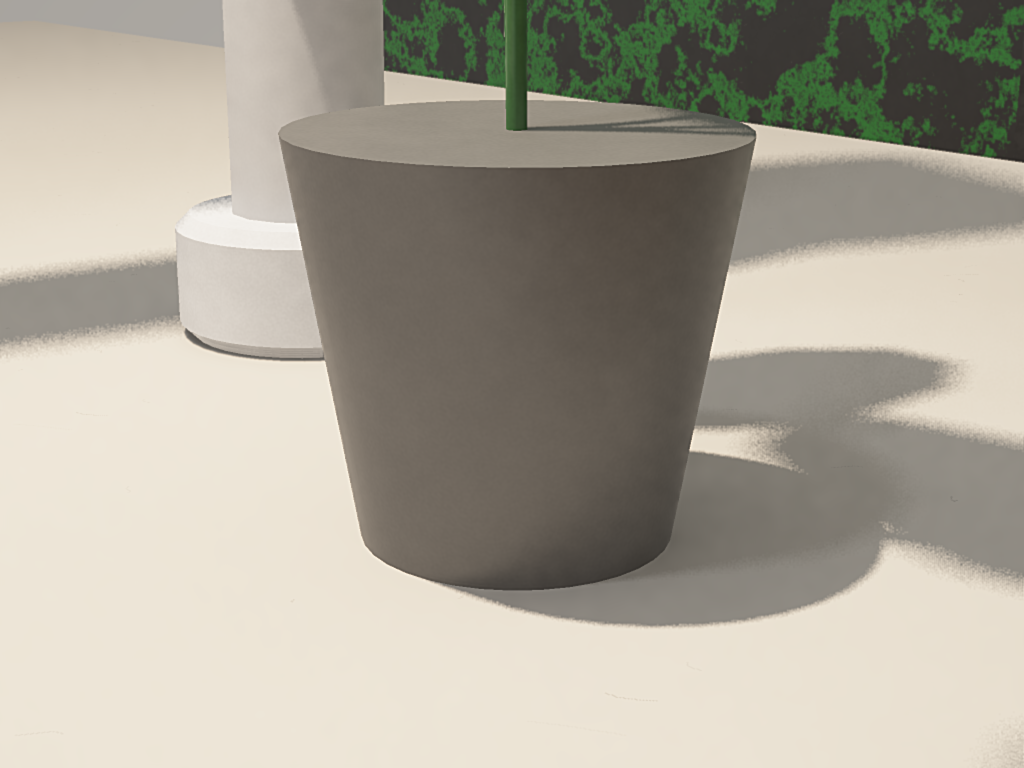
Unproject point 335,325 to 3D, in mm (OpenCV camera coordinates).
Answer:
(-32, -11, 299)

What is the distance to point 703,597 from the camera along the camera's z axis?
300 mm

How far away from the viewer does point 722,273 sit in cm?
30.2

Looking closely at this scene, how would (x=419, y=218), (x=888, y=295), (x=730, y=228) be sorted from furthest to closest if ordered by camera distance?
(x=888, y=295), (x=730, y=228), (x=419, y=218)

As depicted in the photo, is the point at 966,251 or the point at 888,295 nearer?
the point at 888,295

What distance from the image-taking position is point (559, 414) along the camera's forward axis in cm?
28.7

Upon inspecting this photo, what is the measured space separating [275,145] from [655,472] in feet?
0.614

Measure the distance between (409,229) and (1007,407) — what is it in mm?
197

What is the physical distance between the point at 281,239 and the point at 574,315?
0.584ft

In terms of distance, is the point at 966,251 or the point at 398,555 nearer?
the point at 398,555

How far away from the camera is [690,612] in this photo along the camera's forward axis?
0.963 ft

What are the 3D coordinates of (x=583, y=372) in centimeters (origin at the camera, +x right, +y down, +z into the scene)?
(1.2, -0.2, 28.5)

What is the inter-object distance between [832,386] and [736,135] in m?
0.140

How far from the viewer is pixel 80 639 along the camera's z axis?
0.926ft

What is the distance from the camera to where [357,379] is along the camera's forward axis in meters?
0.298

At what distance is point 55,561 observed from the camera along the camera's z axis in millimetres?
315

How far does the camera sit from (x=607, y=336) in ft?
0.930

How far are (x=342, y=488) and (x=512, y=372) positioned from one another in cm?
8.3

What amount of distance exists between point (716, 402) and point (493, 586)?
128mm

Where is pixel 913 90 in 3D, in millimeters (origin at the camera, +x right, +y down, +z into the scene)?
(846, -618, 3474)

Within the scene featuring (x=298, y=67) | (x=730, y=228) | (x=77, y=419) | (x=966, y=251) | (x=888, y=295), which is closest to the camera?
(x=730, y=228)

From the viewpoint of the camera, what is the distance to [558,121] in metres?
0.319

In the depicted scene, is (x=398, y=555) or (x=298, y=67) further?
(x=298, y=67)
